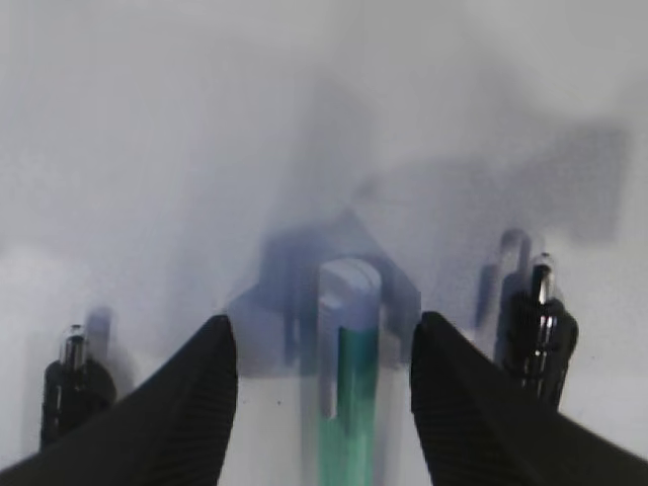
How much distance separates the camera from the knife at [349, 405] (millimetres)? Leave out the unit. 115
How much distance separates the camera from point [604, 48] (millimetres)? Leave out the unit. 102
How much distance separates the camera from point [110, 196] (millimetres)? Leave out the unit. 110
